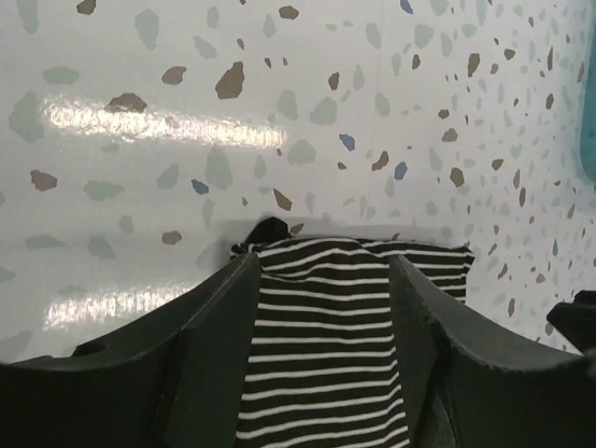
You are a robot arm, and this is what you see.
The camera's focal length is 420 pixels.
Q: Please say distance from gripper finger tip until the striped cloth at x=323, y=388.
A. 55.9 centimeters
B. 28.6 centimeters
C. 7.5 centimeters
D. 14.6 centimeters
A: D.
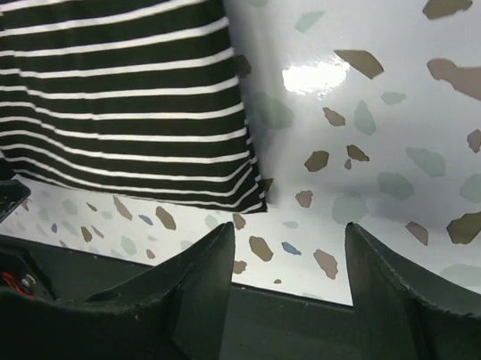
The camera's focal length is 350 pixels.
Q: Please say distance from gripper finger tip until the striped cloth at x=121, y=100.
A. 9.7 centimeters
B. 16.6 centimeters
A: A.
